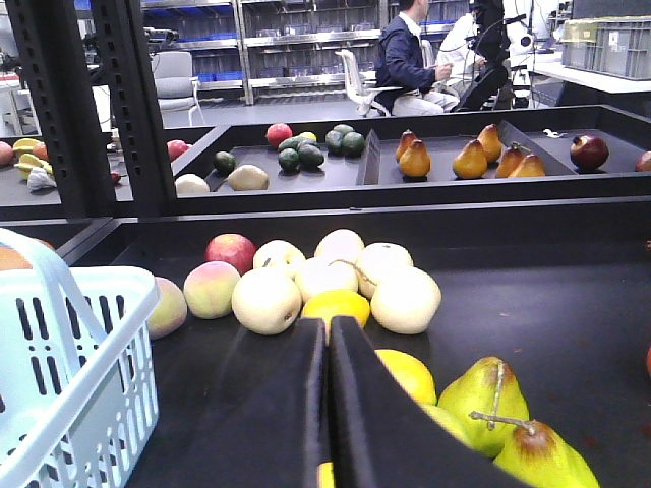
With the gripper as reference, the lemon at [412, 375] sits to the right.
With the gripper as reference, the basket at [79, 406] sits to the left.
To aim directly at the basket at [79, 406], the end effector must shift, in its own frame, down.
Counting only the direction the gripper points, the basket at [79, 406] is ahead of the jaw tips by 16 cm.
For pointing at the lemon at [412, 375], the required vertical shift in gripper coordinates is down.
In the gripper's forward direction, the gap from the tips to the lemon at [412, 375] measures 27 cm.
